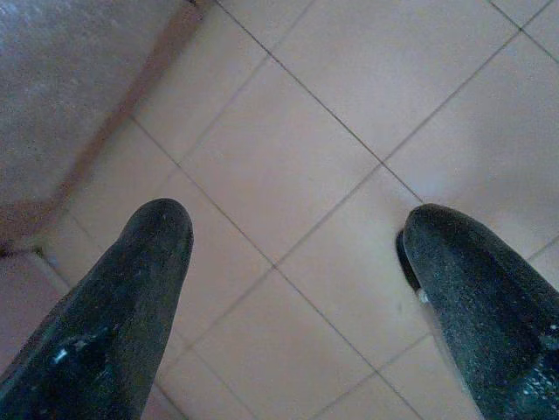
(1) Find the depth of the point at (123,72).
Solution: 22.3in.
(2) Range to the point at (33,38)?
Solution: 16.4in.
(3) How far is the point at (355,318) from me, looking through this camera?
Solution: 27.4in.
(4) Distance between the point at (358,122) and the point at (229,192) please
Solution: 11.5in.
